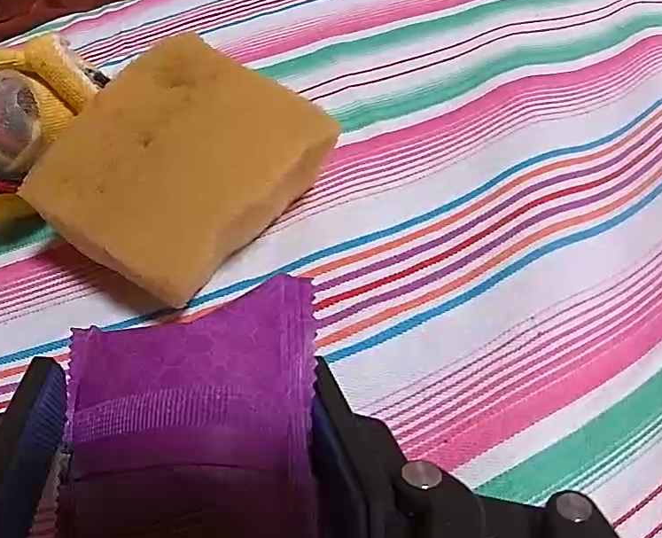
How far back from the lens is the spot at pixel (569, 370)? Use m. 0.128m
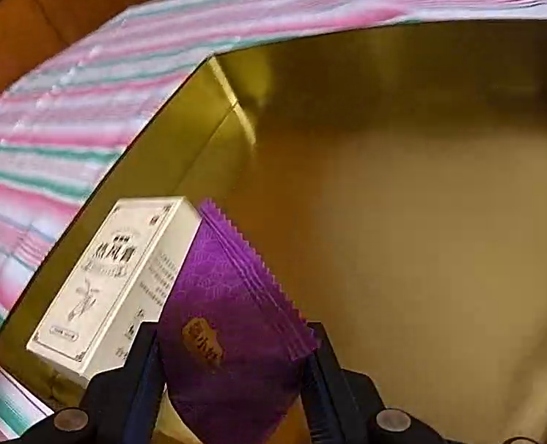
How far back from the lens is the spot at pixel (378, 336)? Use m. 0.197m
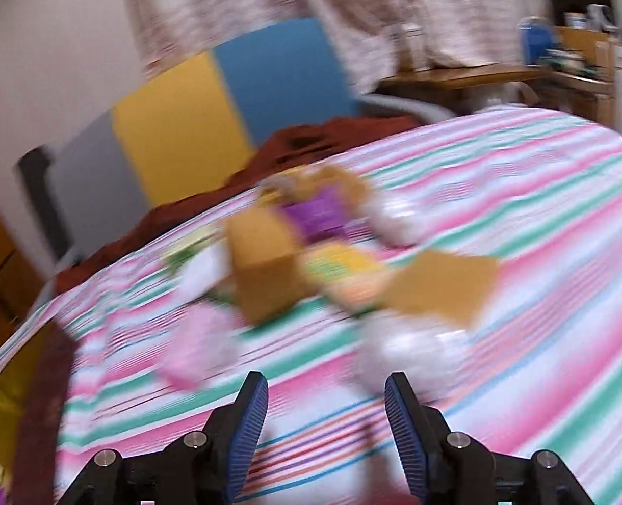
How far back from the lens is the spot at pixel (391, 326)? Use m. 0.152m
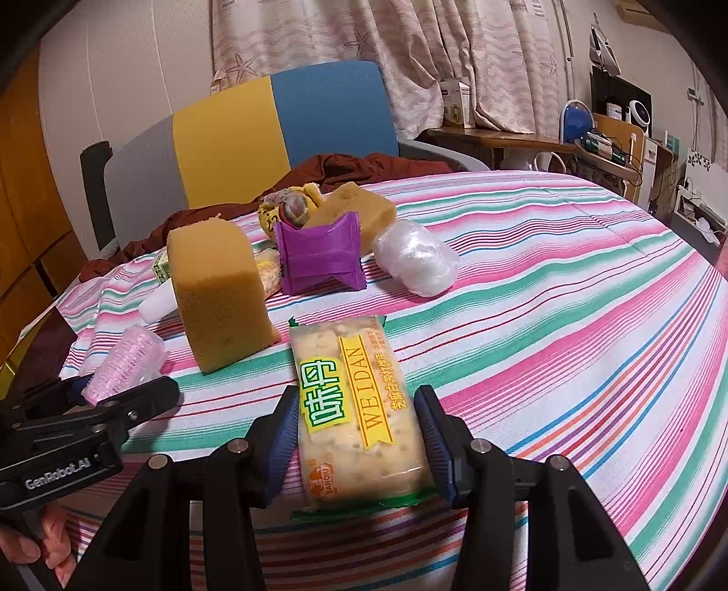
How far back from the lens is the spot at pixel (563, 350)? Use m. 0.127m
